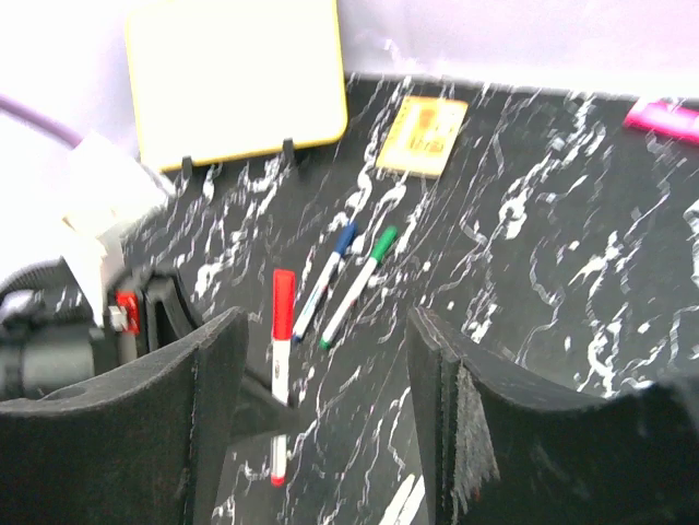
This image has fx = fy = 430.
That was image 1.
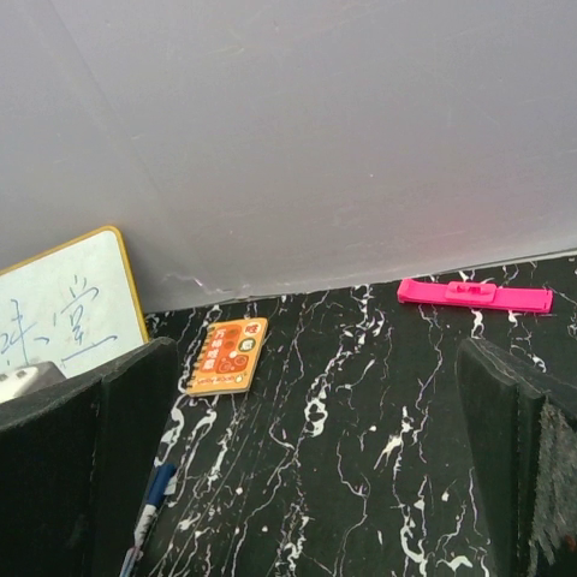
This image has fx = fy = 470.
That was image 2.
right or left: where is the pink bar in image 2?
Right

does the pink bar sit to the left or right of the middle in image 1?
Right

